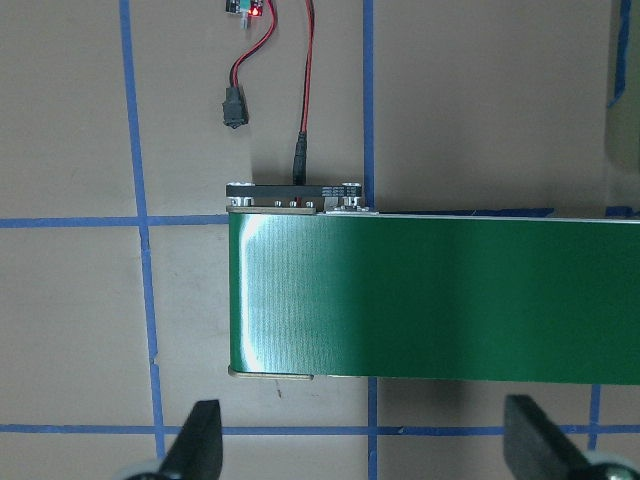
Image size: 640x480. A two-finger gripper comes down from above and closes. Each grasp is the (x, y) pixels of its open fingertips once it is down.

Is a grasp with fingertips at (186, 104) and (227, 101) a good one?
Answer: No

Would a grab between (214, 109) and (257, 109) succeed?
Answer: Yes

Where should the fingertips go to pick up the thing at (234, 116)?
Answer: [[214, 108], [256, 104]]

